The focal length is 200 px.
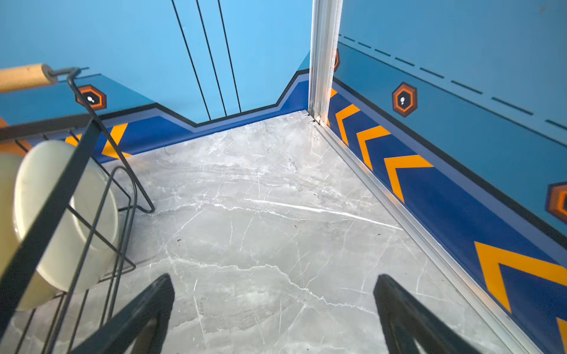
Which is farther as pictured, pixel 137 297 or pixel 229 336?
pixel 229 336

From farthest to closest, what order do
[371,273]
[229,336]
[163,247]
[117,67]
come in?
[117,67], [163,247], [371,273], [229,336]

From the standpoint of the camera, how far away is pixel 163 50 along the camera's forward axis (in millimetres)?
355

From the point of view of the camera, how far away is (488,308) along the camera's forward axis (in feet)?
0.78

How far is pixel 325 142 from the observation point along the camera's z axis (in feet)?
1.34

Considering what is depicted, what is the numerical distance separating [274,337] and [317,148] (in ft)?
0.95

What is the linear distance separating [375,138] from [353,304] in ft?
0.89

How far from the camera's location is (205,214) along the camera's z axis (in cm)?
30.7

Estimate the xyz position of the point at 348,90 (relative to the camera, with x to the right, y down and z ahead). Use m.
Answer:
(0.149, -0.158, 0.414)

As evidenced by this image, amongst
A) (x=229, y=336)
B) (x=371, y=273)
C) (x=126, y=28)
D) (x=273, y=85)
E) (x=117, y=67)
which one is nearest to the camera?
(x=229, y=336)

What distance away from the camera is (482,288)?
0.26 metres

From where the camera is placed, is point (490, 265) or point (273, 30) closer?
point (490, 265)

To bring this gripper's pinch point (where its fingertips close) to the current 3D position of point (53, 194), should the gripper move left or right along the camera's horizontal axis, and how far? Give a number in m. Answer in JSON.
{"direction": "left", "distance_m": 0.159}

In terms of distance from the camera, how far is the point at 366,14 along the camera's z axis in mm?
323

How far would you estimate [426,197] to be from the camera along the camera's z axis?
0.30m

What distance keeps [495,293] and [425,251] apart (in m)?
0.10

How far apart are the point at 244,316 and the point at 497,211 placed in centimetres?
30.4

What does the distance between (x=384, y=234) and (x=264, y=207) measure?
0.17 metres

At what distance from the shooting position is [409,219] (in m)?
0.29

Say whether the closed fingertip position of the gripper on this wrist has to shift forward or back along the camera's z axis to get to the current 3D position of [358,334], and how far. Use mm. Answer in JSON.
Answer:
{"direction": "forward", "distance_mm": 105}

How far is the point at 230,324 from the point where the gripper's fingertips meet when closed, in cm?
16.3

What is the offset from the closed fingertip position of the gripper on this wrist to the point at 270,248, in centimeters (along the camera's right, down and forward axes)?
(-0.8, 4.6, 17.1)

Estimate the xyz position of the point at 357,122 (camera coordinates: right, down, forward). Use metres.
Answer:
(0.168, -0.095, 0.415)

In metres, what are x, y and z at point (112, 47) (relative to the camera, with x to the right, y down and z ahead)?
(-0.273, -0.192, 0.329)

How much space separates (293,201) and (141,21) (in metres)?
0.37

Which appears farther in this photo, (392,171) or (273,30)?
(273,30)

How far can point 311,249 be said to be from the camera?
0.857ft
